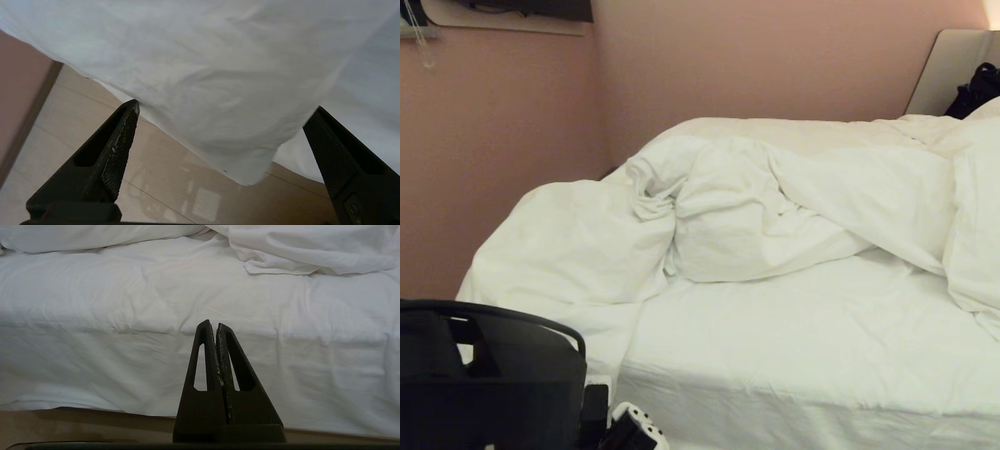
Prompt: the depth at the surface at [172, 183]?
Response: 24.1 inches

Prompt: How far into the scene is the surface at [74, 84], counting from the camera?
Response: 33.2 inches

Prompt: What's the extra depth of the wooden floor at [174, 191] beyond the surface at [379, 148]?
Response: 16.6 inches

